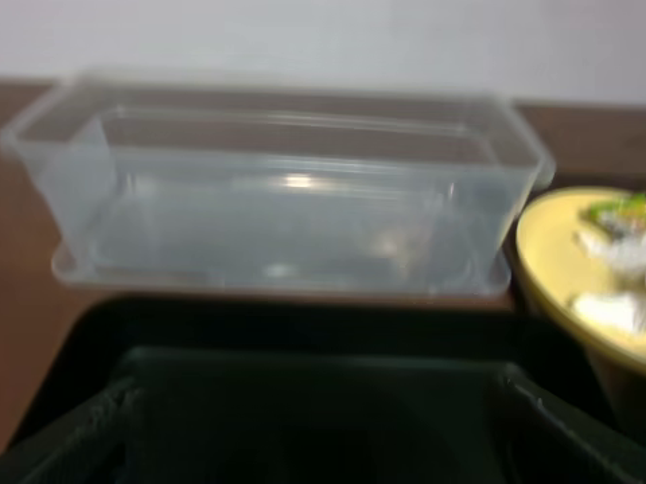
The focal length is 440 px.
Prompt: Going by depth from the camera, is the surface at 372,176 the nearer one relative to the surface at 290,125? Yes or no?
Response: Yes.

Prompt: Going by depth from the camera, is the surface at 486,274 the nearer one relative to the surface at 291,171? Yes or no?
Response: No.

Prompt: Going by depth from the camera, is the surface at 105,188 the nearer one relative to the surface at 442,55? Yes or no?
Response: Yes.

Prompt: Tell me the distance between the camera and the surface at 475,257. No need to be exact.
Response: 29 cm.

